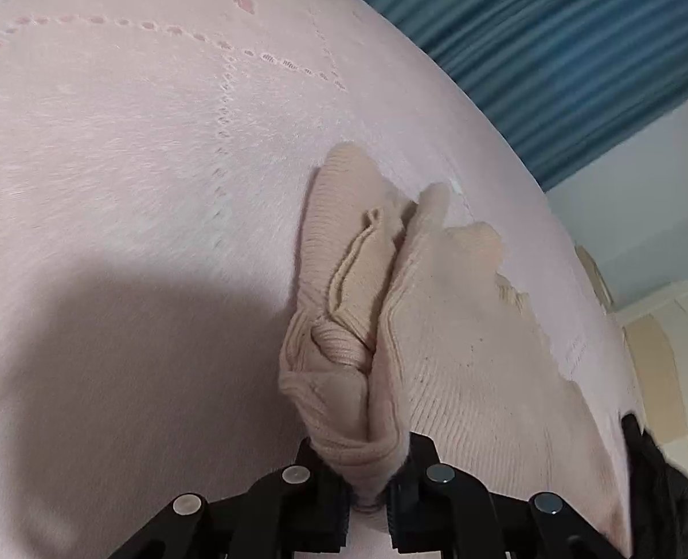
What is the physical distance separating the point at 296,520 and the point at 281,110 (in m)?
0.261

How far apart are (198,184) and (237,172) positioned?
28mm

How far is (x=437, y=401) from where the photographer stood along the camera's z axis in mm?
171

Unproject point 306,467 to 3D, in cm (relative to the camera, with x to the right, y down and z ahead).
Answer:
(-1.0, 4.8, 8.2)

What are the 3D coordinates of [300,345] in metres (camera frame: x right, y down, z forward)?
(-0.018, 0.027, 0.142)

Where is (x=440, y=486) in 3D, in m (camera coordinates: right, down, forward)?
(0.022, 0.048, 0.071)

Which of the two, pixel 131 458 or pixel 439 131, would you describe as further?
pixel 439 131

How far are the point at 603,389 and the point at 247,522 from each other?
32.11 inches

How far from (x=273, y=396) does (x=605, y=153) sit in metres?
2.291

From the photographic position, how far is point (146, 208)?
0.138 metres

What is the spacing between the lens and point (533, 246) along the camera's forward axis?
0.611 m

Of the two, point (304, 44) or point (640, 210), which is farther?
point (640, 210)

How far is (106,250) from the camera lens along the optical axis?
0.117 meters

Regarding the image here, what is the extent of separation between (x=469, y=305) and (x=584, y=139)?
2.071m

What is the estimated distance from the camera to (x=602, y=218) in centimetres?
183.0

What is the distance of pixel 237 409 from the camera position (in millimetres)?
123

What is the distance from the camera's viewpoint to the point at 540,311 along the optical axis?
17.53 inches

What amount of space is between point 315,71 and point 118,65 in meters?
0.224

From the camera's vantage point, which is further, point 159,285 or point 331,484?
point 159,285

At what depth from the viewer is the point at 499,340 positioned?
253 millimetres

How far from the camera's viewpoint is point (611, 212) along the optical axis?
1.783 meters

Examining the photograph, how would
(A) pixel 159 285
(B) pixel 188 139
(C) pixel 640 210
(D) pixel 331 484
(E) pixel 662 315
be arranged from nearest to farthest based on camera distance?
(D) pixel 331 484 → (A) pixel 159 285 → (B) pixel 188 139 → (E) pixel 662 315 → (C) pixel 640 210

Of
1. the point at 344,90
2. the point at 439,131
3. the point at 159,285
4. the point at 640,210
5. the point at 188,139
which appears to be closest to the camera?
the point at 159,285
